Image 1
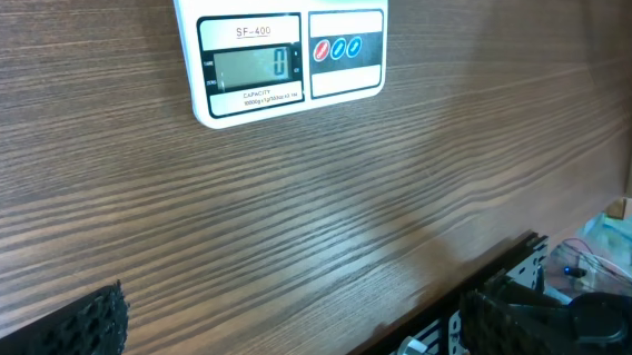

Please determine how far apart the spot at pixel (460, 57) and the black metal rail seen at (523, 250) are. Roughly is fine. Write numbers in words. twenty-nine centimetres
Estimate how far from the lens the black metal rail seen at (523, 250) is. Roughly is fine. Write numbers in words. fifty centimetres
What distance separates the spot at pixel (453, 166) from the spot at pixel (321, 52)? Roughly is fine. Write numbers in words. twenty-one centimetres
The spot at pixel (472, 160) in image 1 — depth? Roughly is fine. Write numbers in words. forty centimetres
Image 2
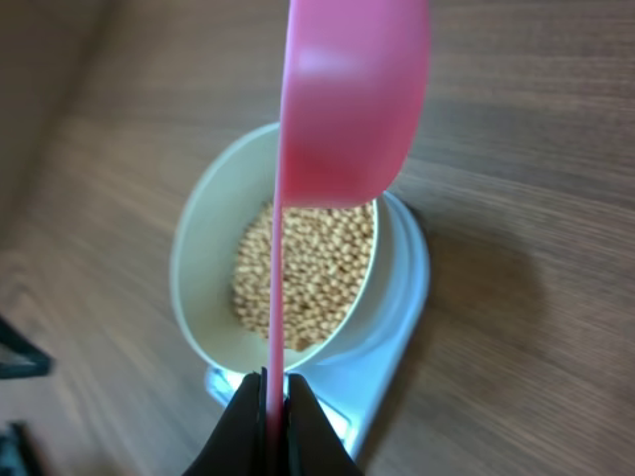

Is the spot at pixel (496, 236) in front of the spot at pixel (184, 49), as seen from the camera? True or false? true
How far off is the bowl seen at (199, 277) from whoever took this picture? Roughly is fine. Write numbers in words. thirty-three centimetres
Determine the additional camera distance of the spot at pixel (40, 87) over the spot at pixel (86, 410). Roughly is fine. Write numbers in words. thirty-one centimetres
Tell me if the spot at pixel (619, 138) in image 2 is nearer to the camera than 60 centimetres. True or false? true
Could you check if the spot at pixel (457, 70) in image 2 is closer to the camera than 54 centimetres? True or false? true
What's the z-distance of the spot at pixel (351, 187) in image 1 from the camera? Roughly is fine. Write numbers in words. thirty centimetres
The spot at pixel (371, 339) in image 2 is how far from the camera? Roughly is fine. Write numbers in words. twenty-nine centimetres
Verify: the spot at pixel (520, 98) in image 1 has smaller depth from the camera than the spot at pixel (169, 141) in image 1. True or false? false
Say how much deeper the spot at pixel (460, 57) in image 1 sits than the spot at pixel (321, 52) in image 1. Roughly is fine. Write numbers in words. twelve centimetres
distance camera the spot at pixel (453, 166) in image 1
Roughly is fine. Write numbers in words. thirty-eight centimetres
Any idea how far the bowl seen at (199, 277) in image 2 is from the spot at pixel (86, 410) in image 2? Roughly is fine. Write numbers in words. thirty-two centimetres
